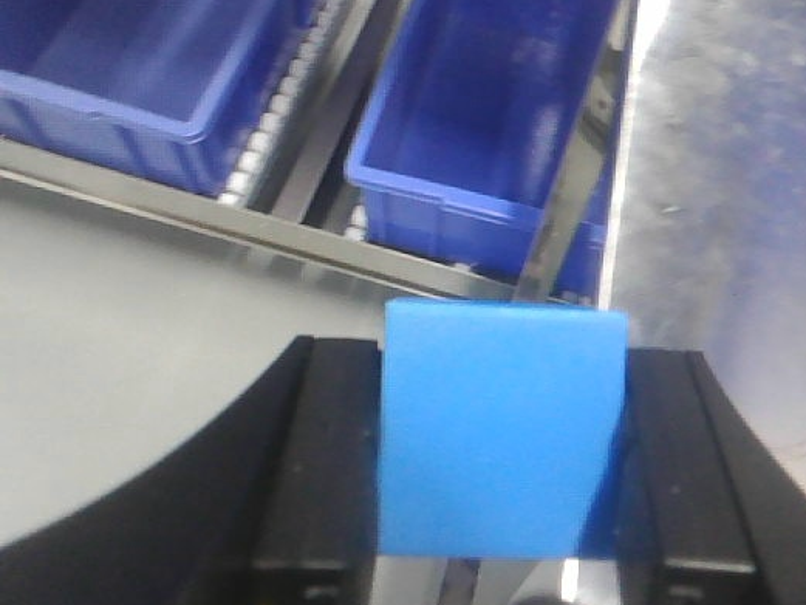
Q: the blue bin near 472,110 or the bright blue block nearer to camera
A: The bright blue block.
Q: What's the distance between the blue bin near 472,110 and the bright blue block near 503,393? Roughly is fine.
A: Estimated: 35 inches.
